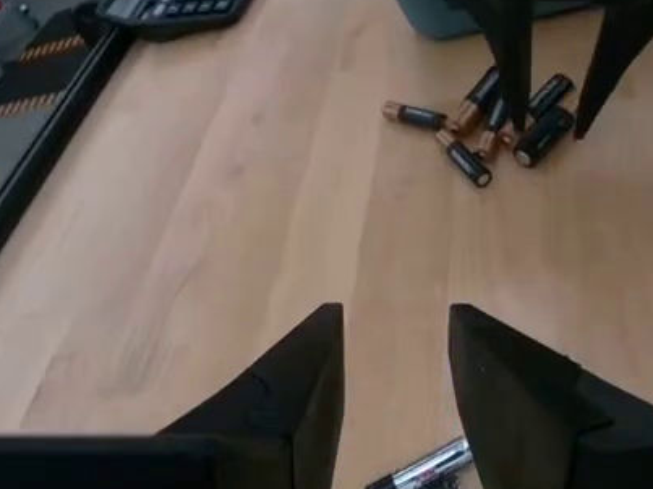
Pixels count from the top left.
Camera distance of pixel (423, 4)?
32 cm
closer to camera: pixel (166, 161) or pixel (454, 73)?
Pixel (454, 73)
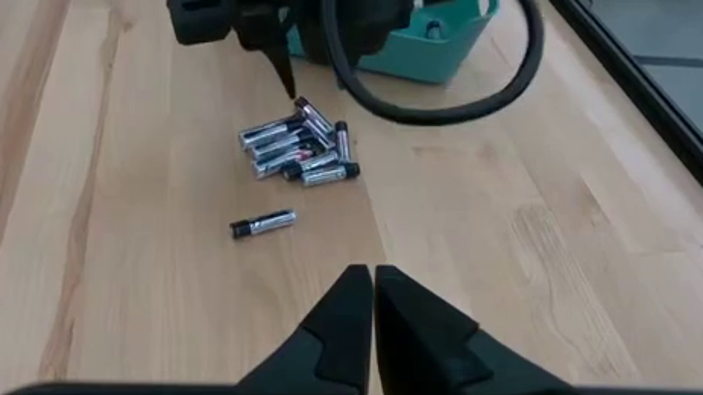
Camera distance of pixel (122, 126)?
36 cm
closer to camera: pixel (176, 334) or pixel (482, 81)?
Pixel (176, 334)
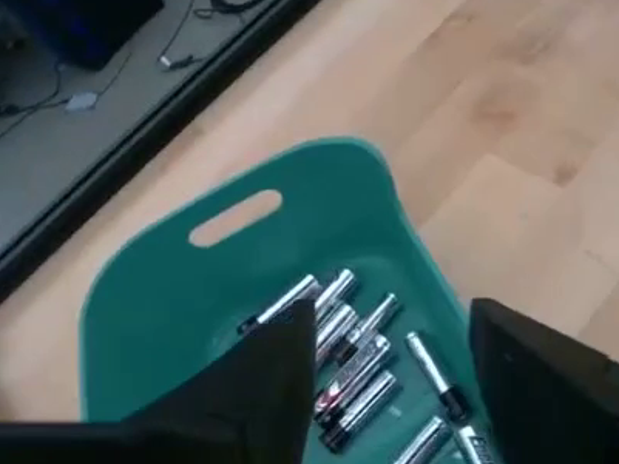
Camera distance of pixel (576, 79)?
28 cm
closer to camera: pixel (278, 401) or pixel (42, 305)?
Pixel (278, 401)
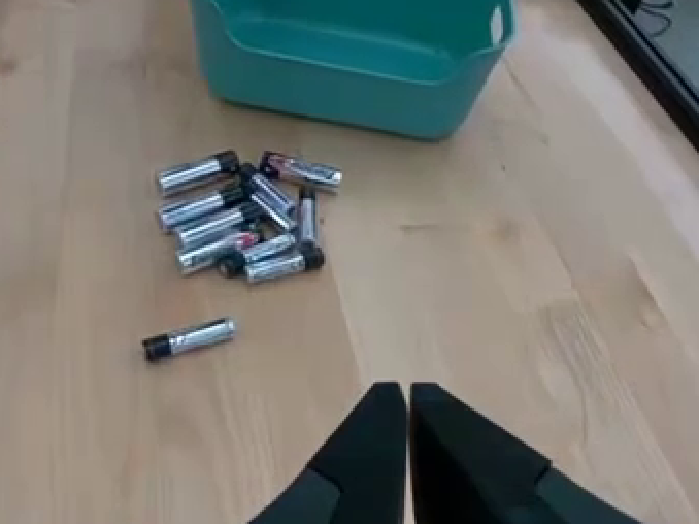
Camera distance of pixel (77, 283)?
33 cm
closer to camera: pixel (87, 421) or pixel (374, 149)?
Pixel (87, 421)
